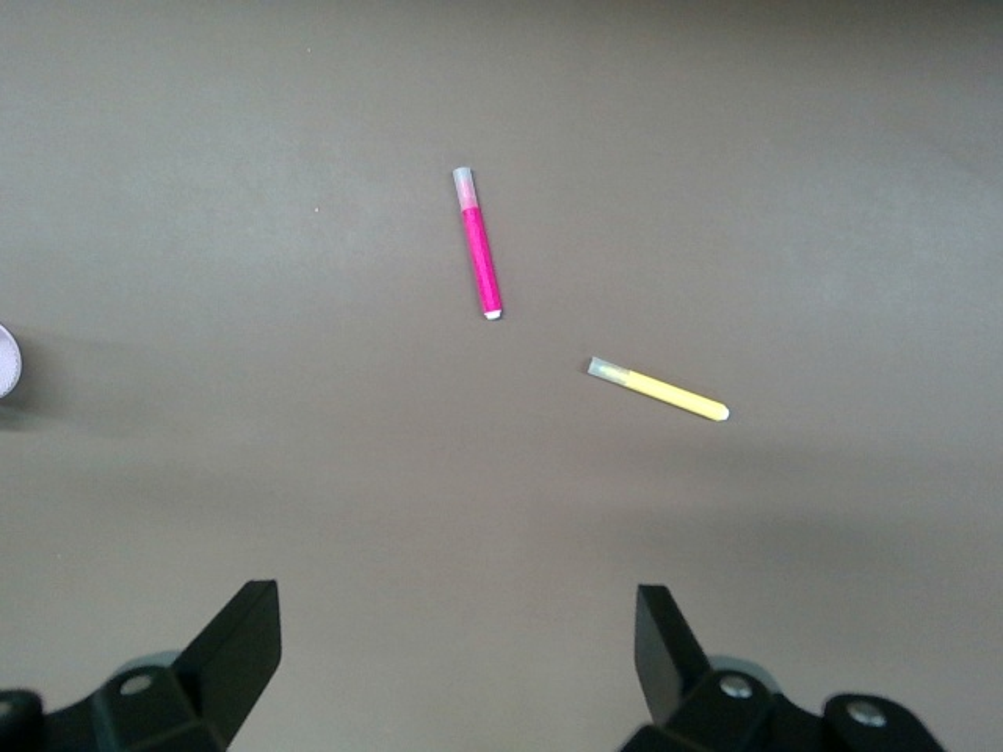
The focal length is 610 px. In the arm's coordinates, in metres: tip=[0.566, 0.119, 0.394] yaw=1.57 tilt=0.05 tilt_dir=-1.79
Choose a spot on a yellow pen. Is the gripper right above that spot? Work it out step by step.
Yellow pen: at (618, 375)
Going straight down, the gripper lands at: (512, 398)
Error right in the image ≈ 0.095 m
Error up in the image ≈ 0.021 m
Image right, in the arm's axes = (cos(yaw), sin(yaw)) = (cos(1.57), sin(1.57)) = (0.001, 1.000)
Image up, in the arm's axes = (-sin(yaw), cos(yaw)) = (-1.000, 0.001)
Move = error right * image right + error up * image up = 0.095 * (0.001, 1.000) + 0.021 * (-1.000, 0.001) = (-0.021, 0.095) m
New position = tip + move = (0.566, 0.119) + (-0.021, 0.095) = (0.545, 0.214) m
Distance to move = sqrt((-0.021)^2 + 0.095^2) = 0.097 m
Lined up (within 0.02 m)? 0.097 >= 0.02, so no
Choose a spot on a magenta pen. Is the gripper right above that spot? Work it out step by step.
Magenta pen: at (464, 180)
Going straight down, the gripper lands at: (512, 398)
Error right in the image ≈ -0.038 m
Error up in the image ≈ 0.193 m
Image right, in the arm's axes = (cos(yaw), sin(yaw)) = (cos(1.57), sin(1.57)) = (0.001, 1.000)
Image up, in the arm's axes = (-sin(yaw), cos(yaw)) = (-1.000, 0.001)
Move = error right * image right + error up * image up = -0.038 * (0.001, 1.000) + 0.193 * (-1.000, 0.001) = (-0.193, -0.038) m
New position = tip + move = (0.566, 0.119) + (-0.193, -0.038) = (0.373, 0.081) m
Distance to move = sqrt((-0.193)^2 + (-0.038)^2) = 0.197 m
Lined up (within 0.02 m)? 0.197 >= 0.02, so no
